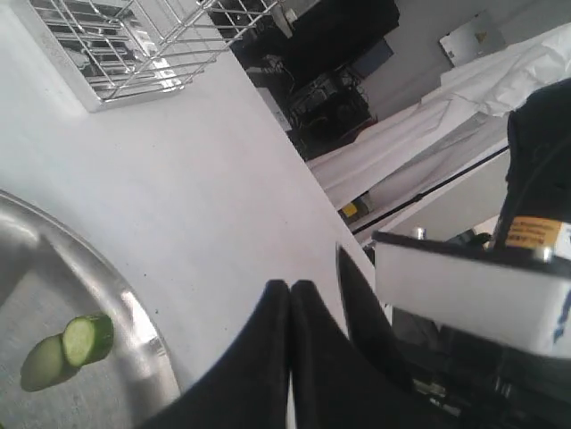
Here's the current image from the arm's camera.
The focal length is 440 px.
what's the real distance point (519, 163) to point (557, 33)
1.90 metres
Need the farther of point (519, 163) and point (557, 33) from the camera.
point (557, 33)
Work out which of point (158, 60) and point (434, 32) is closer to the camera.
point (158, 60)
